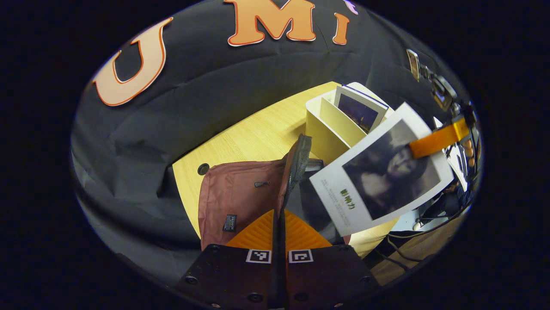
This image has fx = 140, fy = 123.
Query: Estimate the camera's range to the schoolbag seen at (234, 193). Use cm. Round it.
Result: 33 cm.
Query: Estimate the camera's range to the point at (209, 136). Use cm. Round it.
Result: 54 cm.
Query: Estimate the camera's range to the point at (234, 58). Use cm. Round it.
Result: 32 cm.
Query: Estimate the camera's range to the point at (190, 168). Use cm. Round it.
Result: 49 cm.
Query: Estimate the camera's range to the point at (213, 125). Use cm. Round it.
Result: 51 cm.
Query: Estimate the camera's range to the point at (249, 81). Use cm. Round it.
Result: 44 cm.
